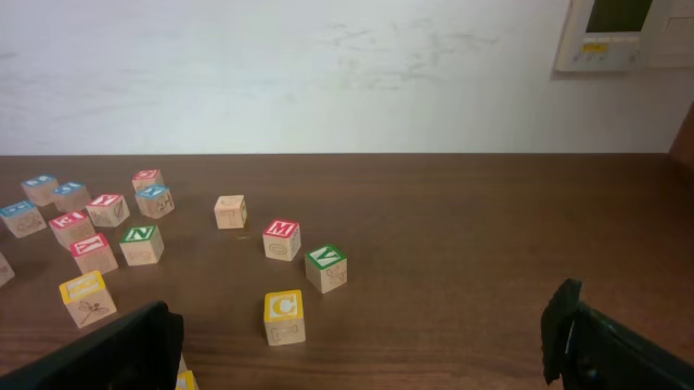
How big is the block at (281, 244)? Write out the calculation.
Actual size ≈ 4.2 cm
Edge pixels: (281, 220), (281, 259)
Apparent size = 259 − 220 = 39 px
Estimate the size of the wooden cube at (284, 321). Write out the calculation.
Actual size ≈ 4.1 cm
Edge pixels: (280, 291), (287, 343)
Apparent size = √((287 − 280)² + (343 − 291)²) = 52 px
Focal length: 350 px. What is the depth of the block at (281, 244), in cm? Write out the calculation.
Distance = focal length × actual size / apparent size = 350 × 4.2 / 39 = 37.7 cm
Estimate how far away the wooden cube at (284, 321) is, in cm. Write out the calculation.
Distance = focal length × actual size / apparent size = 350 × 4.1 / 52 = 27.6 cm
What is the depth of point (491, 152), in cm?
62.5
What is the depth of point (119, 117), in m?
0.60
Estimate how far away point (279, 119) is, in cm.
59.9
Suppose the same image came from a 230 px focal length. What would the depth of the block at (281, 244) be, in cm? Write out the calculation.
Distance = focal length × actual size / apparent size = 230 × 4.2 / 39 = 24.8 cm
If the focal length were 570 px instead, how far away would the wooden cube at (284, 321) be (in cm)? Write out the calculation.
Distance = focal length × actual size / apparent size = 570 × 4.1 / 52 = 44.9 cm
